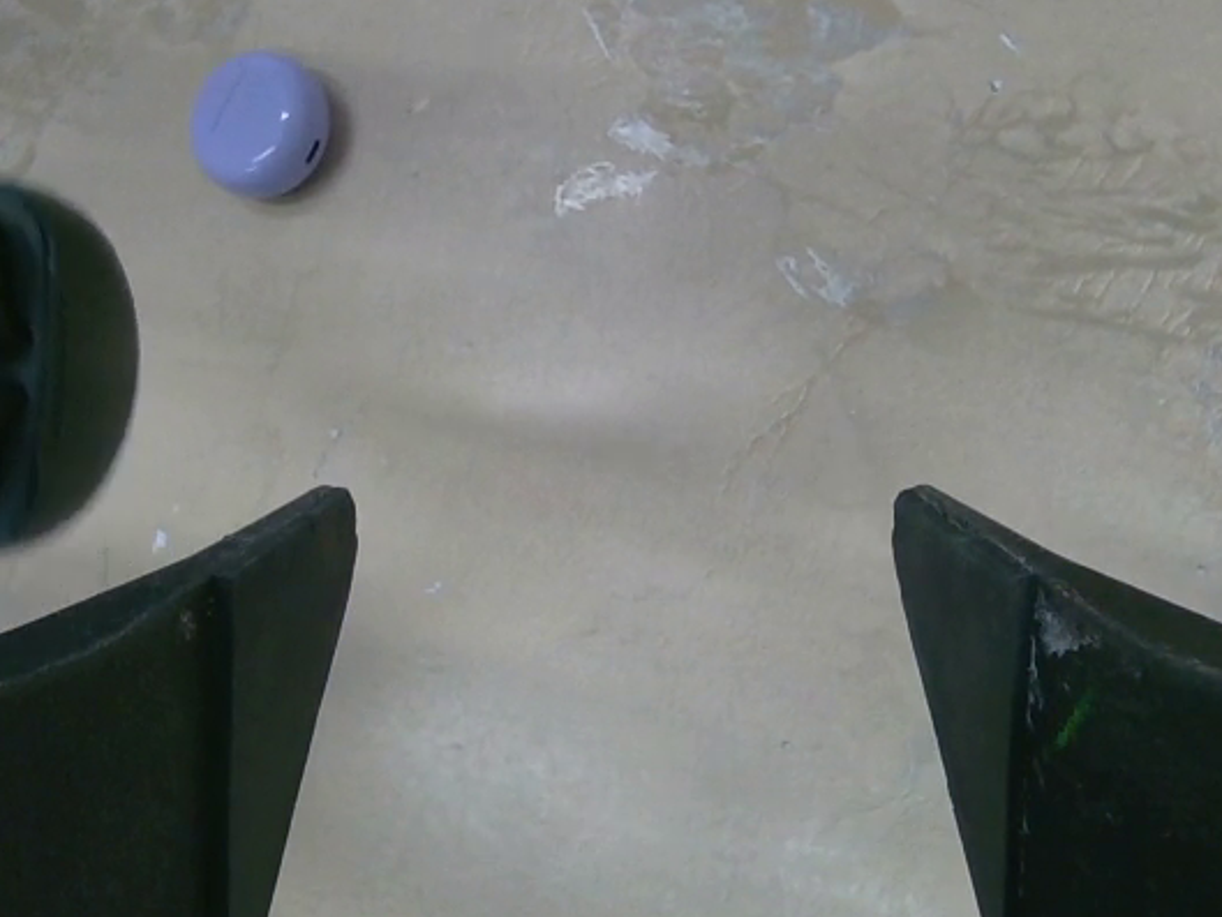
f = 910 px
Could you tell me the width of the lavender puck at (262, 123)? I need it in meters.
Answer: 0.05 m
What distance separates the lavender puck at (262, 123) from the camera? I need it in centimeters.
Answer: 30 cm
